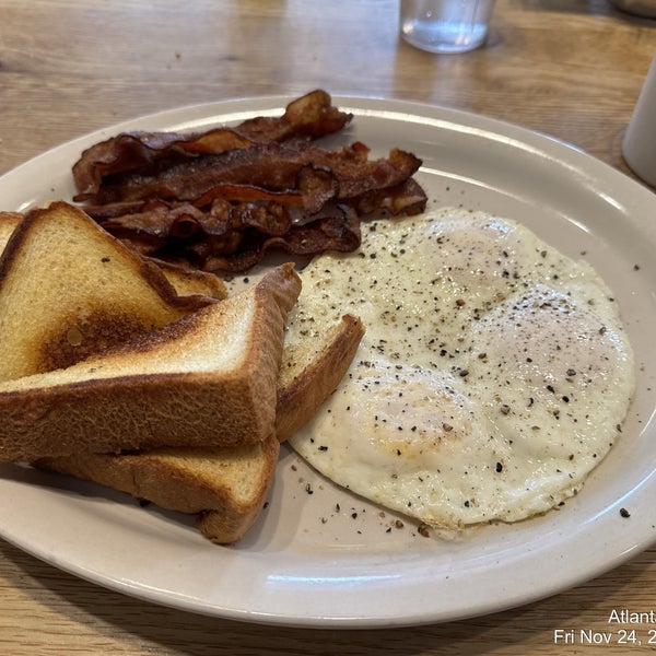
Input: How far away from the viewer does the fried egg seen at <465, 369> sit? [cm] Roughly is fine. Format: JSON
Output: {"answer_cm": 37}
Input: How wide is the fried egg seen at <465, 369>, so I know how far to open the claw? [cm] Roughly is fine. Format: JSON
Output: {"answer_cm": 14}
